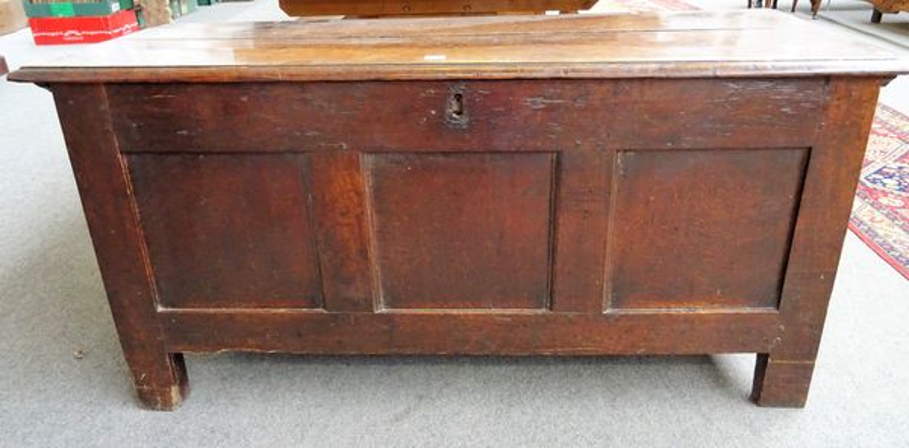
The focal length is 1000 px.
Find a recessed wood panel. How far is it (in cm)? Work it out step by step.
Position in the image: (702, 227)
Edges: (608, 264), (800, 189)
Apparent span = √((800 - 608)² + (264 - 189)²) = 206 px
True span ≈ 30.5 cm
Depth = focal length × true span / apparent span = 1000 × 30.5 / 206 = 148.1 cm
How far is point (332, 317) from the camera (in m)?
1.565
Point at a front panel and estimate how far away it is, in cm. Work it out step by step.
Position in the image: (467, 194)
Edges: (134, 194), (800, 194)
Apparent span = 800 - 134 = 666 px
True span ≈ 97.9 cm
Depth = focal length × true span / apparent span = 1000 × 97.9 / 666 = 147.0 cm
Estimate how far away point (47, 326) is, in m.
1.903
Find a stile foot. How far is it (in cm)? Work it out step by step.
Position in the image: (780, 382)
Edges: (755, 383), (809, 379)
Apparent span = √((809 - 755)² + (383 - 379)²) = 54 px
True span ≈ 8.7 cm
Depth = focal length × true span / apparent span = 1000 × 8.7 / 54 = 161.1 cm
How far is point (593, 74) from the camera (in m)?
1.359
